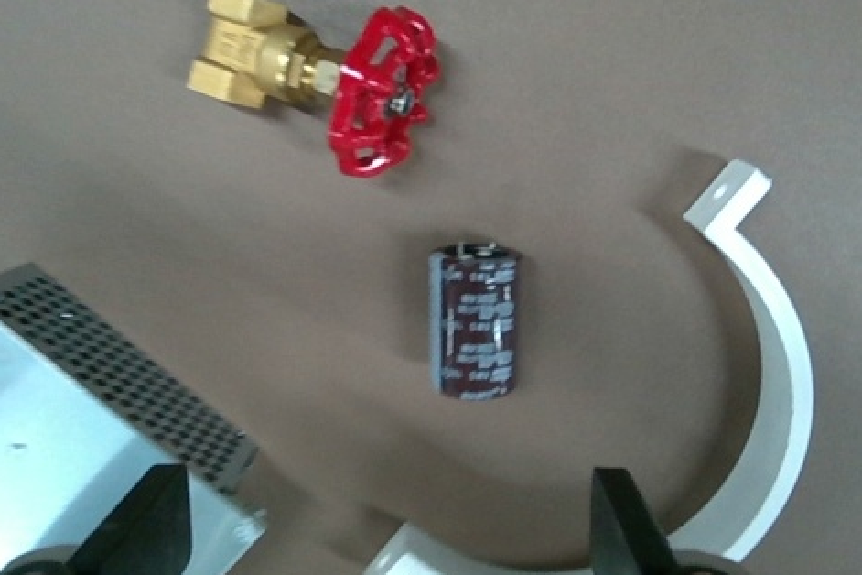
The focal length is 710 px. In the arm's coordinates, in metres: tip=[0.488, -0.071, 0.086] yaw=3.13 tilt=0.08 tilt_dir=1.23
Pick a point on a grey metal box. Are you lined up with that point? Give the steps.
Grey metal box: at (28, 416)
Spot straight below the gripper: (412, 368)
Offset right in the image ~ -0.122 m
Offset up in the image ~ -0.001 m
Image right, in the arm's axes = (cos(yaw), sin(yaw)) = (cos(3.13), sin(3.13)) = (-1.000, 0.012)
Image up, in the arm's axes = (-sin(yaw), cos(yaw)) = (-0.012, -1.000)
Move = offset right * image right + offset up * image up = -0.122 * (-1.000, 0.012) + (-0.001) * (-0.012, -1.000) = (0.122, 0.000) m
Target = tip + move = (0.488, -0.071) + (0.122, 0.000) = (0.610, -0.071) m
Distance to move = sqrt(0.122**2 + 0.000**2) = 0.122 m
Lined up (within 0.02 m)? 0.122 >= 0.02, so no
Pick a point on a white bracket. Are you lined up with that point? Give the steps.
White bracket: at (765, 398)
Spot straight below the gripper: (412, 368)
Offset right in the image ~ 0.124 m
Offset up in the image ~ -0.010 m
Image right, in the arm's axes = (cos(yaw), sin(yaw)) = (cos(3.13), sin(3.13)) = (-1.000, 0.012)
Image up, in the arm's axes = (-sin(yaw), cos(yaw)) = (-0.012, -1.000)
Move = offset right * image right + offset up * image up = 0.124 * (-1.000, 0.012) + (-0.010) * (-0.012, -1.000) = (-0.124, 0.011) m
Target = tip + move = (0.488, -0.071) + (-0.124, 0.011) = (0.364, -0.060) m
Distance to move = sqrt((-0.124)**2 + 0.011**2) = 0.124 m
Lined up (within 0.02 m)? 0.124 >= 0.02, so no
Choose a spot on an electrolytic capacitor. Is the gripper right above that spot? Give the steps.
Electrolytic capacitor: at (474, 323)
Spot straight below the gripper: (412, 368)
Offset right in the image ~ 0.022 m
Offset up in the image ~ 0.024 m
Image right, in the arm's axes = (cos(yaw), sin(yaw)) = (cos(3.13), sin(3.13)) = (-1.000, 0.012)
Image up, in the arm's axes = (-sin(yaw), cos(yaw)) = (-0.012, -1.000)
Move = offset right * image right + offset up * image up = 0.022 * (-1.000, 0.012) + 0.024 * (-0.012, -1.000) = (-0.022, -0.024) m
Target = tip + move = (0.488, -0.071) + (-0.022, -0.024) = (0.466, -0.095) m
Distance to move = sqrt((-0.022)**2 + (-0.024)**2) = 0.033 m
Lined up (within 0.02 m)? 0.033 >= 0.02, so no
